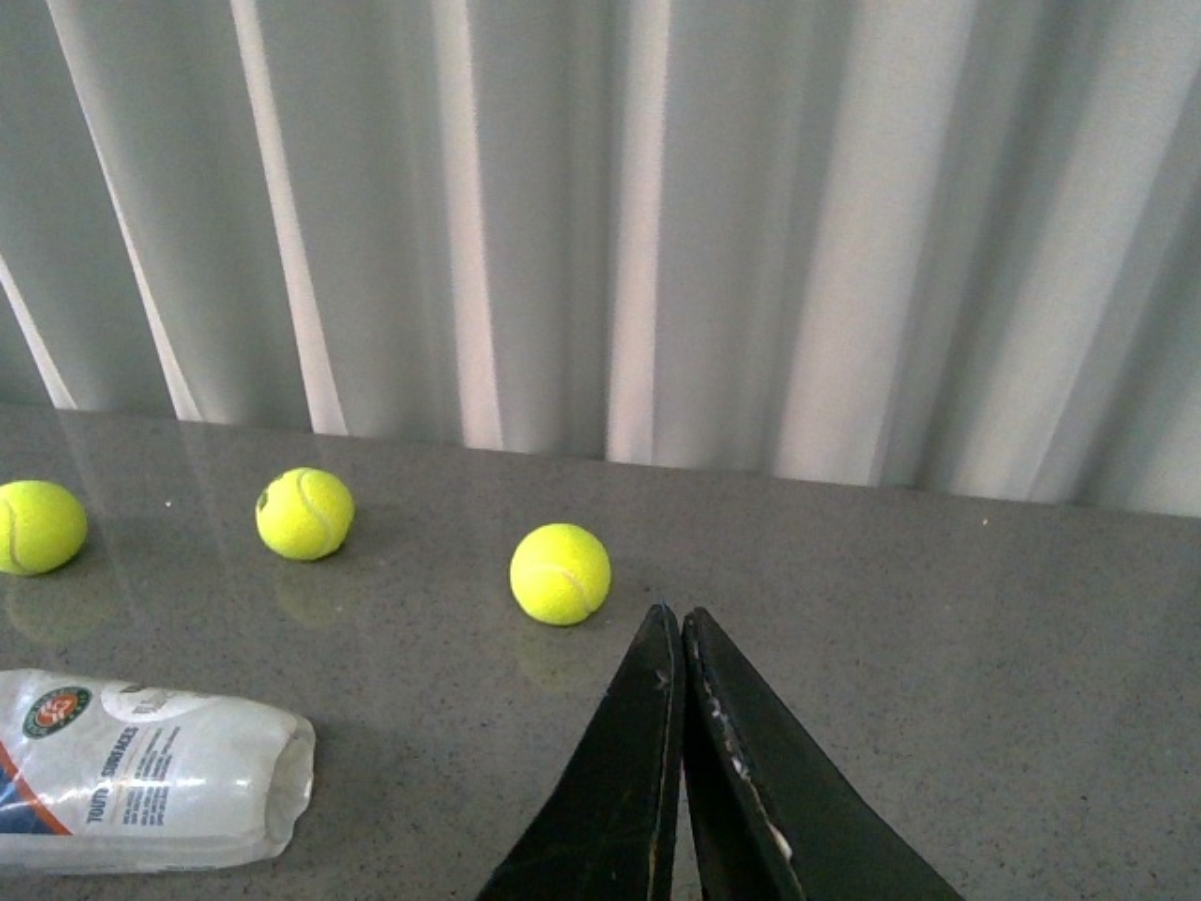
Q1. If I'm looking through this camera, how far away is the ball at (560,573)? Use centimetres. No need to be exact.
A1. 48 cm.

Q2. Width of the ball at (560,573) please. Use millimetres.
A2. 66 mm.

